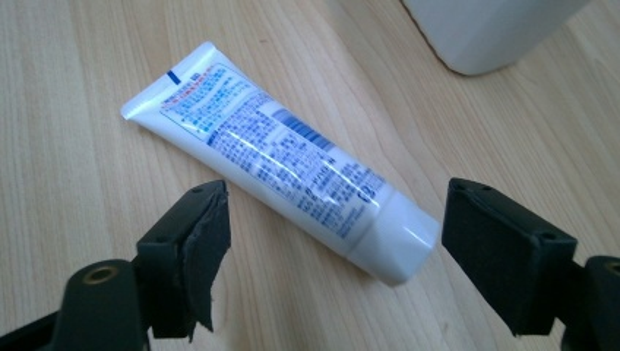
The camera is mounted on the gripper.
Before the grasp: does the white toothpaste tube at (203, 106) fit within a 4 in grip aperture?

yes

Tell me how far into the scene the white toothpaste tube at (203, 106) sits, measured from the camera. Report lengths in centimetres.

Roughly 15.4 cm from the viewpoint.

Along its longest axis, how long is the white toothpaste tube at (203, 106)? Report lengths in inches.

It's about 6.1 in long.

